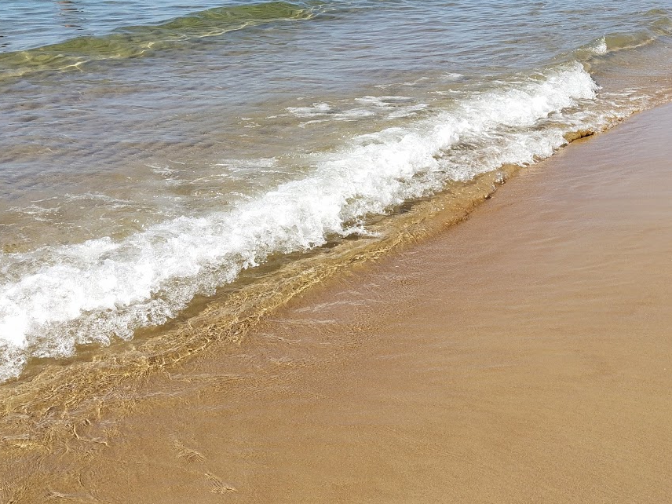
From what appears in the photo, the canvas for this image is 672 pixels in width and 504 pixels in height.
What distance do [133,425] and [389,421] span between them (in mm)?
1062

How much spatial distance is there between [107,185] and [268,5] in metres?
11.0

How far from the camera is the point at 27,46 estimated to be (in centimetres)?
1189

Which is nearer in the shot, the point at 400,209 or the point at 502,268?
the point at 502,268

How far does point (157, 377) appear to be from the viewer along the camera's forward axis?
358cm

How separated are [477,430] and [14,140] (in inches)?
237

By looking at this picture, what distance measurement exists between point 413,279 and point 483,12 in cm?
1230

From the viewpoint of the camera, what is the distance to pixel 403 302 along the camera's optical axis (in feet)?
13.6

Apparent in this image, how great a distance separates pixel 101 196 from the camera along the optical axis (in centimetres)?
580

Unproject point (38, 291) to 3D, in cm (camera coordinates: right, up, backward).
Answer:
(-162, -21, -434)

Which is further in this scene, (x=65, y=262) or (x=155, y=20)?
(x=155, y=20)

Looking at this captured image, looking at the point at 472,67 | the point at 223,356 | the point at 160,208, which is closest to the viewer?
the point at 223,356

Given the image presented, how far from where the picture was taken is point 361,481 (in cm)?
274

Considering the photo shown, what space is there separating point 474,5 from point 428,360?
14355 mm

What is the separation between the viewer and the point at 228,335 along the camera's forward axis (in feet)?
12.8

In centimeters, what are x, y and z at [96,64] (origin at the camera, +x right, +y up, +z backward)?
(-333, 264, -1083)

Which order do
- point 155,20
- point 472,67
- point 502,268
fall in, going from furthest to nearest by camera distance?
point 155,20 → point 472,67 → point 502,268

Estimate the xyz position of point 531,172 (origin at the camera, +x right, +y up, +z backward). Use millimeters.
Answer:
(1694, 691, -6311)

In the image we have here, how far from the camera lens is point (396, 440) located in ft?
9.66

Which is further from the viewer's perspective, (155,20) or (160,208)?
(155,20)

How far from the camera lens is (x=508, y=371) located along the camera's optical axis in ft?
10.8

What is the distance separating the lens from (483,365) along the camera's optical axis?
3377 millimetres

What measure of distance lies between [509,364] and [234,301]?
165cm
